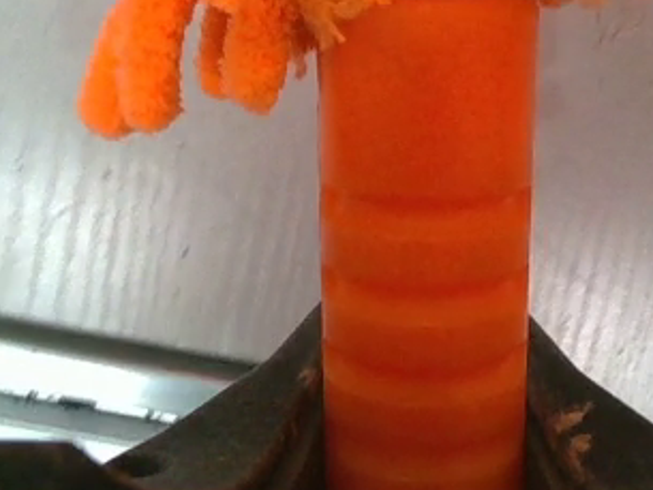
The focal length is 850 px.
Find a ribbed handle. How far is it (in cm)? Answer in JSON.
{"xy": [429, 82], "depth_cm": 8.8}
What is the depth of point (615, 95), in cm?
17.3
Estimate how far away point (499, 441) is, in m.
0.097
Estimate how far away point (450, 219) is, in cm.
9.1
